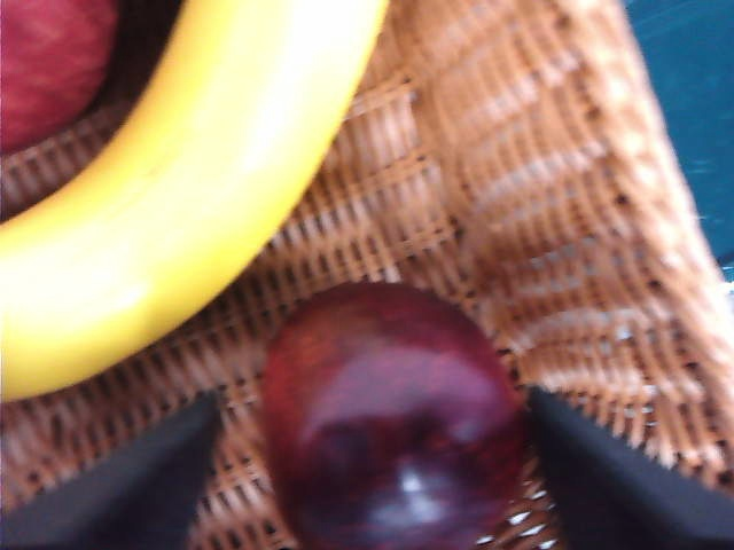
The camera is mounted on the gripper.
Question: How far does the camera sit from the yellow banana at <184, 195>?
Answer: The depth at the yellow banana at <184, 195> is 11.3 cm.

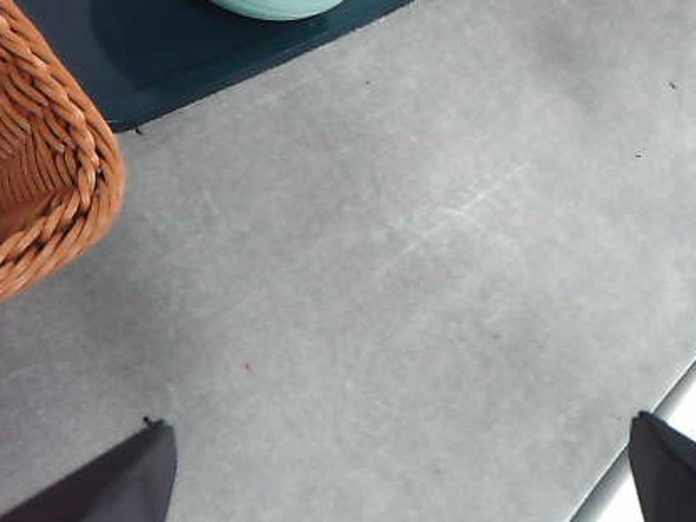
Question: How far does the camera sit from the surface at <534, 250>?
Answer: The depth at the surface at <534, 250> is 39.4 cm.

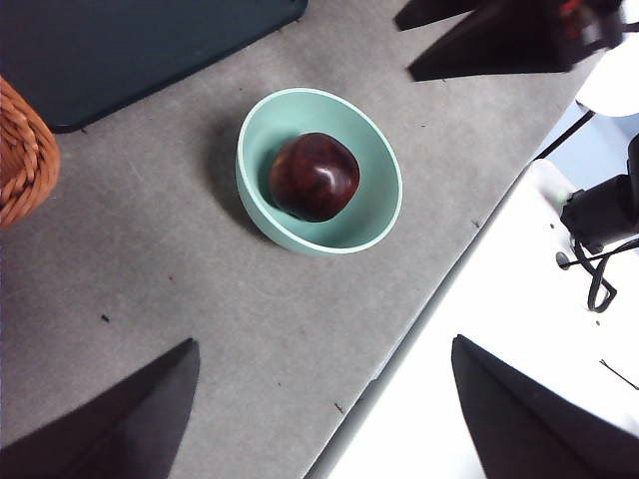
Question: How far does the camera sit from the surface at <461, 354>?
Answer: The depth at the surface at <461, 354> is 11.2 cm.

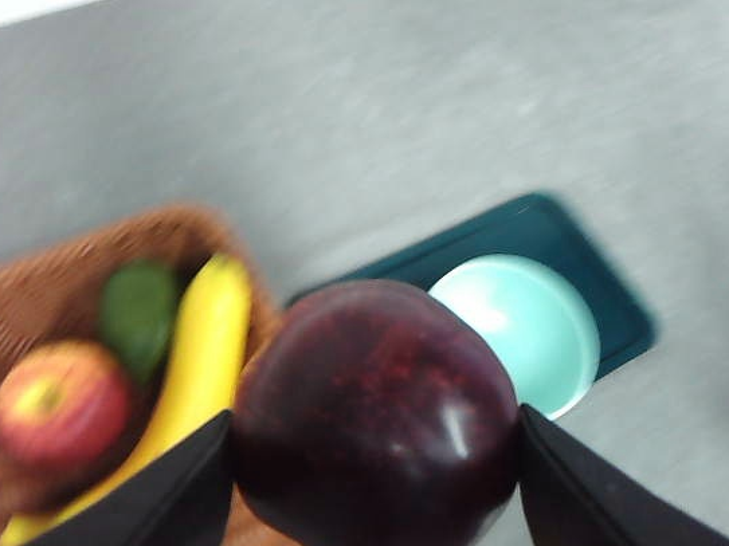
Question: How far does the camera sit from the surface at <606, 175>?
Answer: The depth at the surface at <606, 175> is 56.2 cm.

